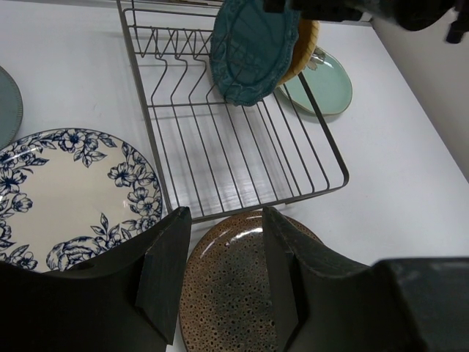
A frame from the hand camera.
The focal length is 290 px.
the brown plate at (225, 312) L-R distance from jaws: Left by 0.9 cm.
the grey-green plate at (10, 95) lateral offset: Left by 29.7 cm.
lateral move to align with the dark teal scalloped plate at (253, 42): Right by 3.2 cm.
the floral plate at (80, 192) L-R distance from jaws: Left by 19.5 cm.
